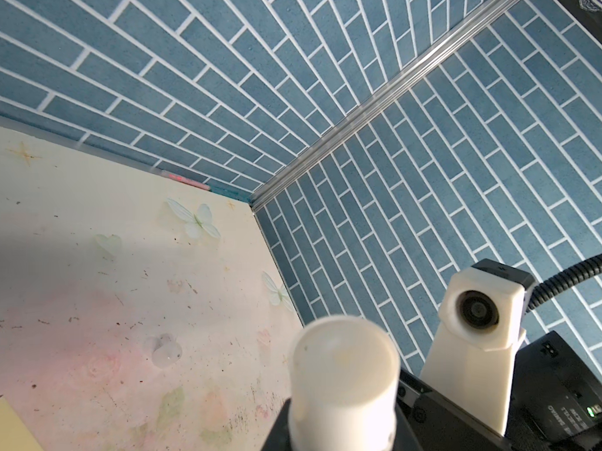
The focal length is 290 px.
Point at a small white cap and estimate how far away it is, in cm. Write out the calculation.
Position in the image: (344, 353)
Opposite edges: (291, 395), (395, 397)
Size in pixels = √((395 - 291)² + (397 - 395)²) = 104 px
True size ≈ 2.1 cm
Depth = focal length · true size / size in pixels = 290 · 2.1 / 104 = 5.9 cm
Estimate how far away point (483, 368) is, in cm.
15.5
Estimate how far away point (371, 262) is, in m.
0.729
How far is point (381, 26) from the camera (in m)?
0.565
